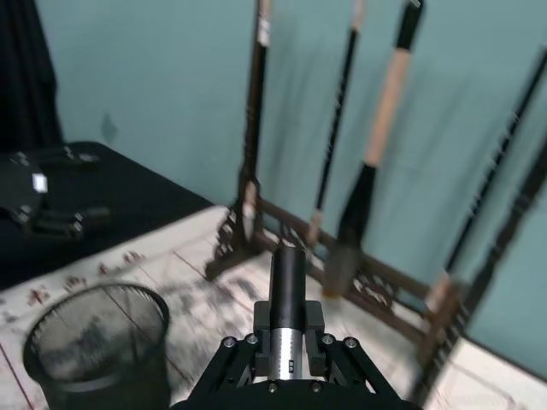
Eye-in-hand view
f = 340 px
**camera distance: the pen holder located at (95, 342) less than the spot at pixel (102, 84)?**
Yes.

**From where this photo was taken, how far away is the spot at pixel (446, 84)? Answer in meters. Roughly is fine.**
0.33

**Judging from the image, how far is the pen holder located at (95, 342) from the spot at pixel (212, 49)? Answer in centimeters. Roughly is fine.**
42

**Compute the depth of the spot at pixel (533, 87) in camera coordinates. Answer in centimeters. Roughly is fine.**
20

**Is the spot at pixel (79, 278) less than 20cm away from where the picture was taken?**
No.

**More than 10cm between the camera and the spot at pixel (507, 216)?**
Yes.

